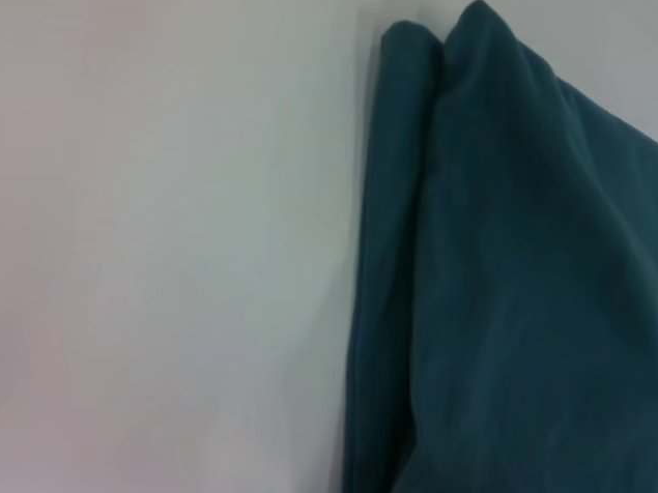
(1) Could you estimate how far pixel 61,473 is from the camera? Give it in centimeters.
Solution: The depth is 15.9 cm.
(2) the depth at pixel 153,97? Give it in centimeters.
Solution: Its depth is about 19.5 cm.
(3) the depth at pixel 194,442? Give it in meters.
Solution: Approximately 0.178 m.
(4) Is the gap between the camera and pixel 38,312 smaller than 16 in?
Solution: yes
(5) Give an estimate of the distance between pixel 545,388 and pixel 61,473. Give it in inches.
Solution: I get 6.5 in.
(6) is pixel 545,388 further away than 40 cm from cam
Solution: no
